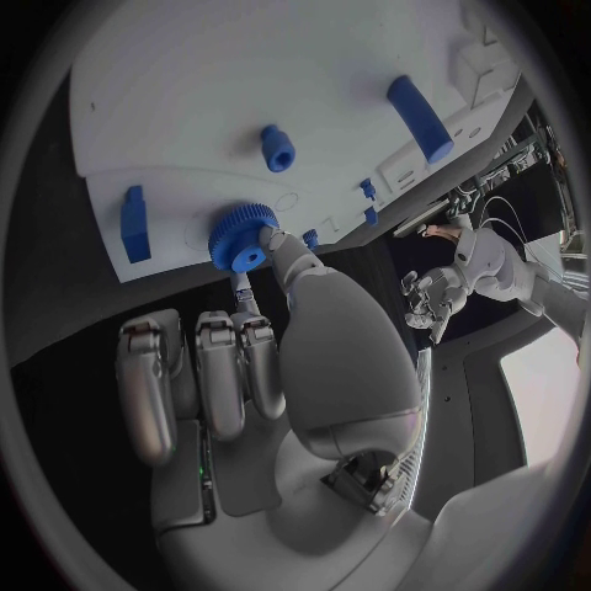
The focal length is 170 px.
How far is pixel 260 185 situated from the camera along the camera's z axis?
0.10m

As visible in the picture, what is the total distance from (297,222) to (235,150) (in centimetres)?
13.5

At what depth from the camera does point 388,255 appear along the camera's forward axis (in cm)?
234.4

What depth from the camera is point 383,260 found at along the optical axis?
2.13m

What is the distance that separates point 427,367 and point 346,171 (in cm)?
311.5

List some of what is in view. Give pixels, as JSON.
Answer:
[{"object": "blue gear", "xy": [243, 238]}]

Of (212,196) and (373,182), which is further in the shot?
(373,182)

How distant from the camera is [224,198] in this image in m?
0.10

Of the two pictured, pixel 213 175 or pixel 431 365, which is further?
pixel 431 365

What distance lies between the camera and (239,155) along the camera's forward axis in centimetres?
6.4

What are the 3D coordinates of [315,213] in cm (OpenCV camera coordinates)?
(3.0, -8.1, 19.2)

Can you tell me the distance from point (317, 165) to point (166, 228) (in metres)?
0.11

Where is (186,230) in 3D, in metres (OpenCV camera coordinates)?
(-0.078, -0.039, 0.105)

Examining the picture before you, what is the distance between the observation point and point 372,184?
0.573 feet

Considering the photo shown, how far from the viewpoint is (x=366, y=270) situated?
4.677ft

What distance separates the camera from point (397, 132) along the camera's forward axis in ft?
0.31

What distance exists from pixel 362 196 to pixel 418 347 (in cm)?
340.8

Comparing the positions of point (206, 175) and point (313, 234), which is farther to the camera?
point (313, 234)
